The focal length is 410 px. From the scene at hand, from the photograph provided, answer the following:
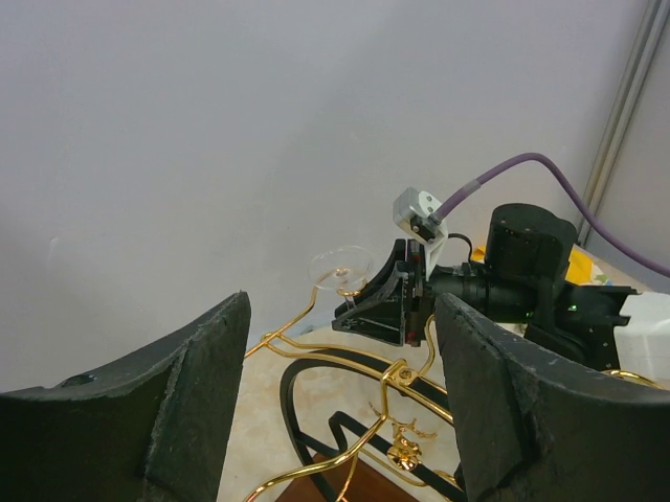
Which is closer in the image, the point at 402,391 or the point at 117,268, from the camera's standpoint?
the point at 402,391

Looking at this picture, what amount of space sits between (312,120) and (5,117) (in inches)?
13.09

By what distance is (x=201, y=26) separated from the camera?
43.7 centimetres

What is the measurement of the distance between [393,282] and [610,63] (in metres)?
0.641

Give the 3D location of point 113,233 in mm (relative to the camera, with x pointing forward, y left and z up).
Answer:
(513, 287, 23)

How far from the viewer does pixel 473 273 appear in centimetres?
40.0

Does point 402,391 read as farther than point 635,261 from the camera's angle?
No

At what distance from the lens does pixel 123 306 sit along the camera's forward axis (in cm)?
57.0

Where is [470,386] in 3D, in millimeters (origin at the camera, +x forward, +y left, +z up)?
(108, -35, -36)

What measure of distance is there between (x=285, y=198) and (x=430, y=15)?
31.3 cm

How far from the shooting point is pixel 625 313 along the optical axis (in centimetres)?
33.7

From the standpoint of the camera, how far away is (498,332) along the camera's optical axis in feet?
0.347

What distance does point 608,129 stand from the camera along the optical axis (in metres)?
0.783

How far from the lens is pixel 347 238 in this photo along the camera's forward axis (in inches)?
26.45

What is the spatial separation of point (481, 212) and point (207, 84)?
52.8 centimetres

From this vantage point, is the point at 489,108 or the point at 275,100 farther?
the point at 489,108

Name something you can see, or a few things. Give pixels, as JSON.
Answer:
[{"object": "gold wires", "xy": [398, 377]}]

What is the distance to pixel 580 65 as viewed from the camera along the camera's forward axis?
684 mm
